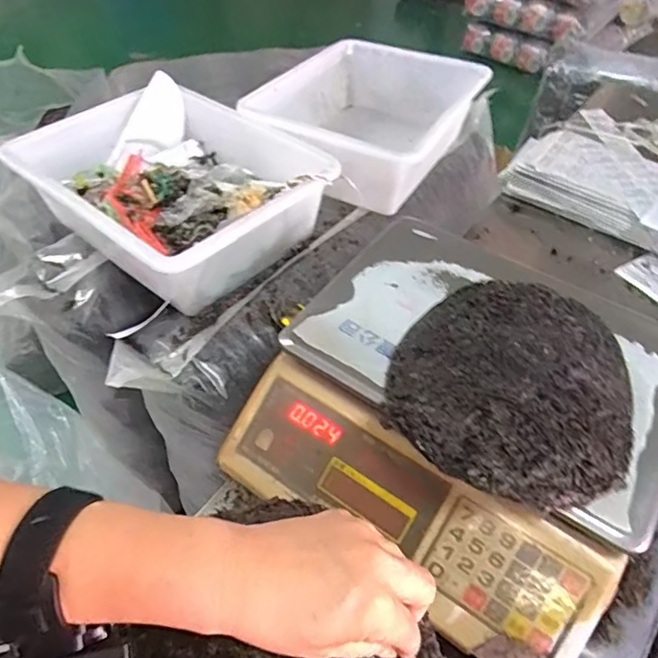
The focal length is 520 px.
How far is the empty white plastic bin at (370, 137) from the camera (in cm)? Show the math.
Opposite edges: (458, 59), (339, 200)
True span ≈ 30.1 cm
Span in the image = sqrt((458 - 339)^2 + (200 - 59)^2) = 185 px
Depth = focal length * true span / span in the image = 520 * 30.1 / 185 = 84.6 cm
